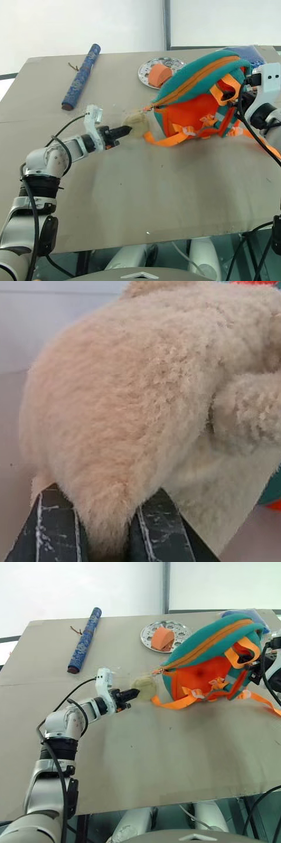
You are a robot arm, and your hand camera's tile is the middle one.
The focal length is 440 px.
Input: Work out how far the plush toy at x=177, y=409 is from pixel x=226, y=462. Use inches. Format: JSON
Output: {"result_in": 0.8}
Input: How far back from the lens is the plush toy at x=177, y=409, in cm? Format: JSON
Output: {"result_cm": 8.1}
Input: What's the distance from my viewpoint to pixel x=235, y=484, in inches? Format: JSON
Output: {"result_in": 4.0}
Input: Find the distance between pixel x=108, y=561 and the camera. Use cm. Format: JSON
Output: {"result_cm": 7.2}
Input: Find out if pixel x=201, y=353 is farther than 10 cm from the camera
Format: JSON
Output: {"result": false}
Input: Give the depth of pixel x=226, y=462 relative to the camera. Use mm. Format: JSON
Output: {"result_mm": 96}
